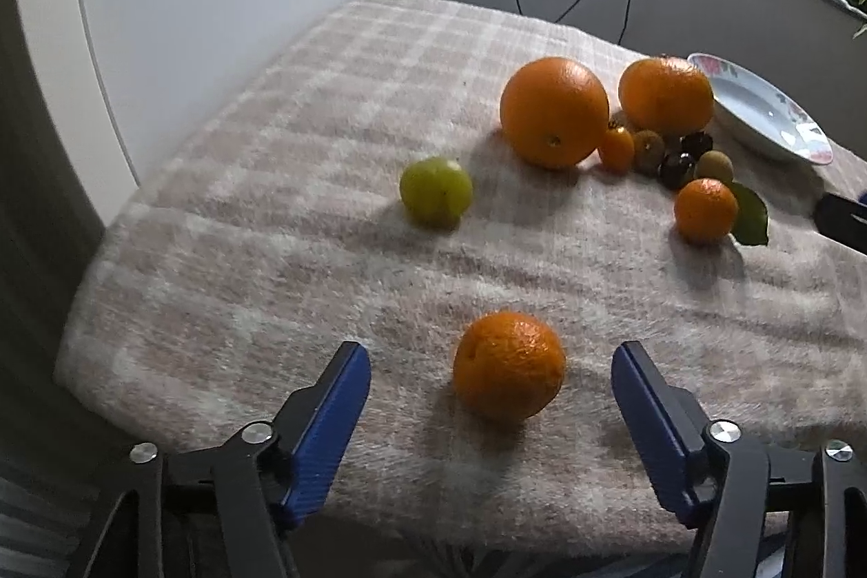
**Could you tell me the width of the small orange located at (508,375)? I need it in millimetres. Leave out the unit.**
37

**Which object lies further away from the lens, the small orange located at (508,375) or the checked cloth located at (258,261)?**
checked cloth

